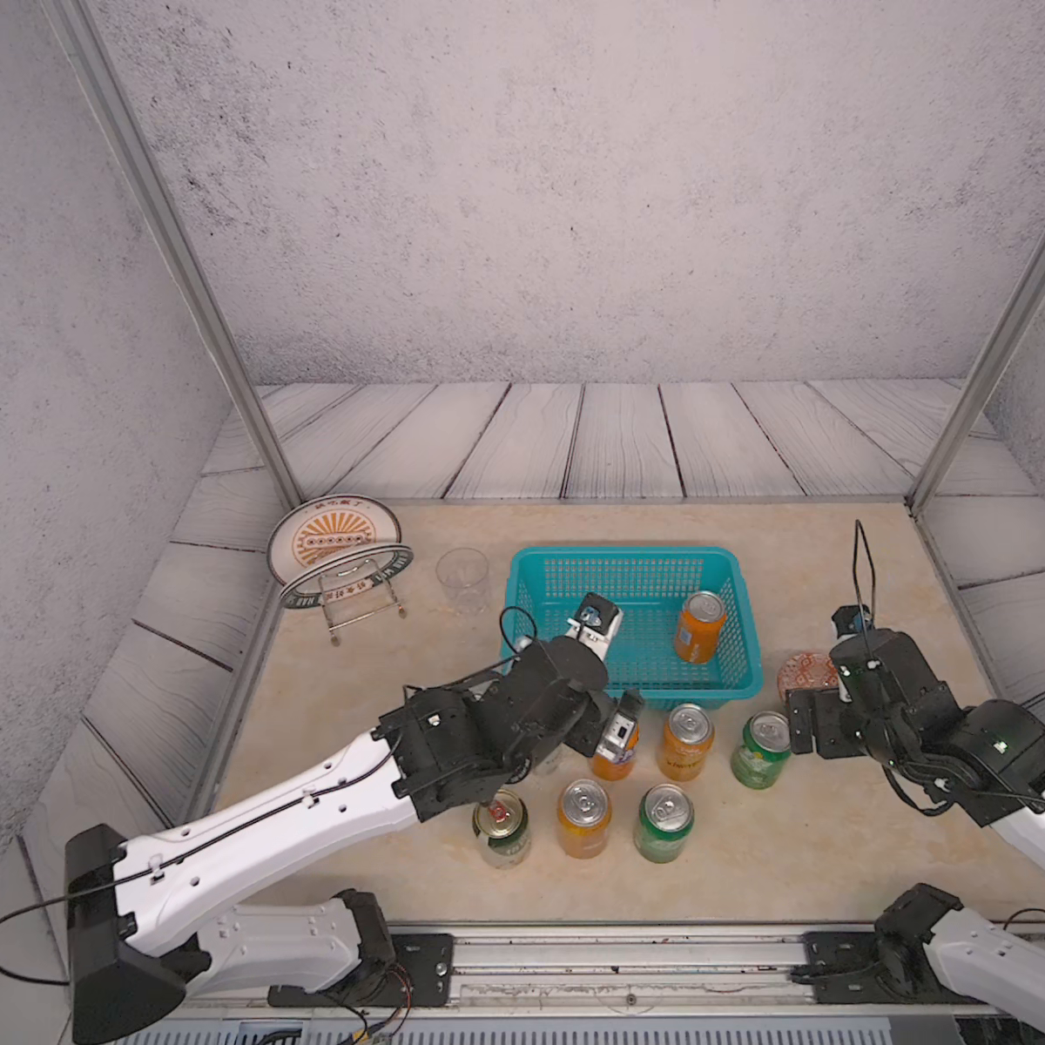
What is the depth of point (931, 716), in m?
0.527
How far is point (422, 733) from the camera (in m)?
0.481
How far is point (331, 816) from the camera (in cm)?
43.8
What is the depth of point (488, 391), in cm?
108.5
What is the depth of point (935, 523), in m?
1.229
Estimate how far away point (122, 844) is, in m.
0.423
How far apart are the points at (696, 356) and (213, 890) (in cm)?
91.5
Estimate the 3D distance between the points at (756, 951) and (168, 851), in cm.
64.8
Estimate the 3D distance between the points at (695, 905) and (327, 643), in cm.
64.7
